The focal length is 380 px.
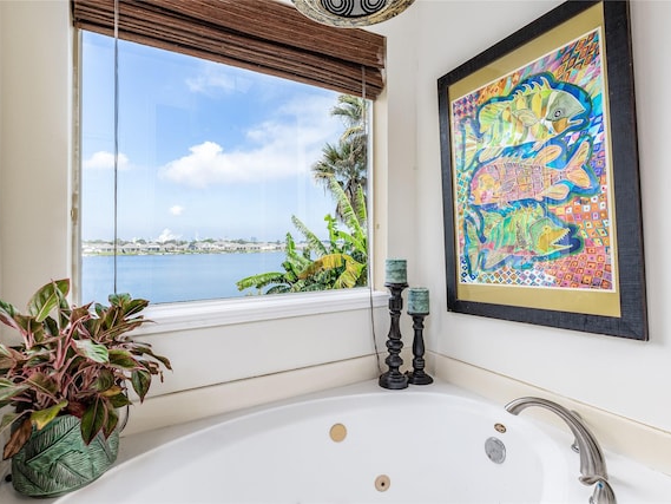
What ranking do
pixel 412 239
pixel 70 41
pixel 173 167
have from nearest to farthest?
pixel 70 41 → pixel 173 167 → pixel 412 239

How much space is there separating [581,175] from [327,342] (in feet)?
3.65

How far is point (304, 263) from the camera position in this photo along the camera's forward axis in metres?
1.77

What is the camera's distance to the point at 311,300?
1.65m

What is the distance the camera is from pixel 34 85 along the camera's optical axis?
116cm

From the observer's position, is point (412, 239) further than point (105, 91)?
Yes

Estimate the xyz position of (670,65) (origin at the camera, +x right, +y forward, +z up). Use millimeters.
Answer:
(871, 976, 484)

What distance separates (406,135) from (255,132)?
712mm

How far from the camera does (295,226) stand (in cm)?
175

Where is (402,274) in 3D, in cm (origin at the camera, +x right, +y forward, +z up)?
(29, 165, -10)

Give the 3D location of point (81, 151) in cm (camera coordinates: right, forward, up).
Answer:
(-86, 131, 34)

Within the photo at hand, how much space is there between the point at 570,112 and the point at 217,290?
55.4 inches

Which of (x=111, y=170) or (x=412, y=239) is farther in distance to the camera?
(x=412, y=239)

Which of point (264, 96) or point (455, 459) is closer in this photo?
point (455, 459)

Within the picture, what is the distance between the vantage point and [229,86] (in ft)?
5.25

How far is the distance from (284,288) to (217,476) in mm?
765

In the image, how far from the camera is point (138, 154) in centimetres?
143

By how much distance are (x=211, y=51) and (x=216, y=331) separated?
41.7 inches

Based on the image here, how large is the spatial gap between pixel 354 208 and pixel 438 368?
2.79ft

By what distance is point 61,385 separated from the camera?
36.8 inches

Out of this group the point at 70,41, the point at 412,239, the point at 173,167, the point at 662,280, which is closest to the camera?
the point at 662,280

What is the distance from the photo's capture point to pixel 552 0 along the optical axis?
1.25 m

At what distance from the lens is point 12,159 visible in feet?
3.70
